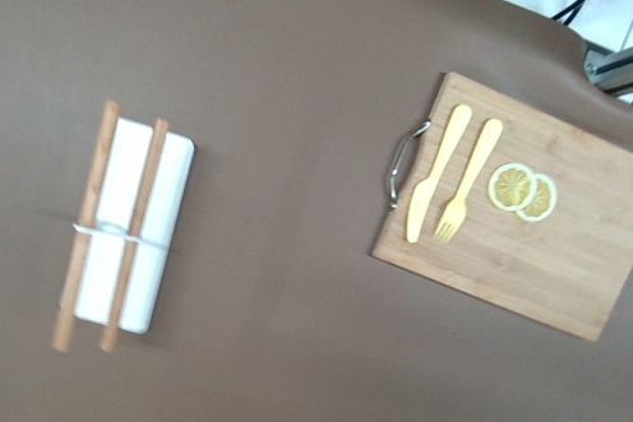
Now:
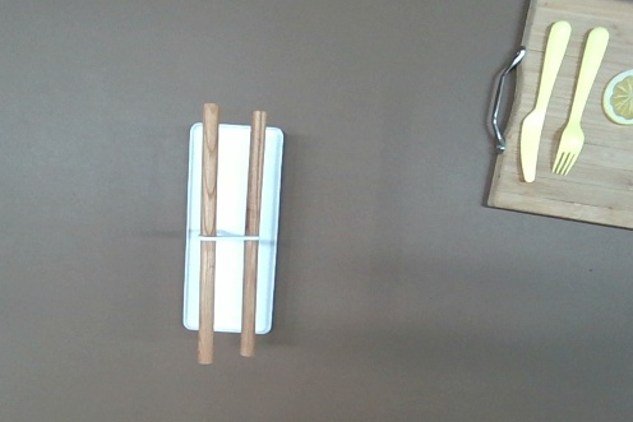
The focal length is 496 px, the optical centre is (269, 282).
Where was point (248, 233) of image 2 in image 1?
[129, 233]
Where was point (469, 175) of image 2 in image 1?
[360, 223]
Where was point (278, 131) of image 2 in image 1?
[189, 142]
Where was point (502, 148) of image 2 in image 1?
[394, 206]
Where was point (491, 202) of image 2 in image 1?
[376, 253]
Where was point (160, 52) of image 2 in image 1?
[90, 40]
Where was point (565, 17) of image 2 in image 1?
[469, 102]
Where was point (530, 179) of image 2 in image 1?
[412, 239]
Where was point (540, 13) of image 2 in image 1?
[448, 93]
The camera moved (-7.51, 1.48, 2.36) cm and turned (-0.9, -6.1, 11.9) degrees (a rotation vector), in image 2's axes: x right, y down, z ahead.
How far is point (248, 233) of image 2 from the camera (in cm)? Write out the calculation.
In image 1: (129, 233)
Lens distortion: small
Without the rotation = (129, 233) rotated by (0.9, 6.1, -11.9) degrees = (176, 250)
Parallax in x = 176 - 248 = -72 px
Pixels from centre = 176 - 269 = -93 px
Depth = (focal length × move right - pixels from centre × move ahead) / parallax = (496 × (-7.51) - (-93) × 2.36) / (-72) = (-3724.96 - (-219.48)) / (-72) = -3505.48 / (-72) = 48.7 cm
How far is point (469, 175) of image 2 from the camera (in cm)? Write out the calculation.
In image 1: (360, 223)
Lens distortion: small
Without the rotation = (360, 223) rotated by (0.9, 6.1, -11.9) degrees = (400, 190)
Parallax in x = 400 - 469 = -69 px
Pixels from centre = 400 - 269 = 131 px
Depth = (focal length × move right - pixels from centre × move ahead) / parallax = (496 × (-7.51) - 131 × 2.36) / (-69) = (-3724.96 - 309.16) / (-69) = -4034.12 / (-69) = 58.5 cm
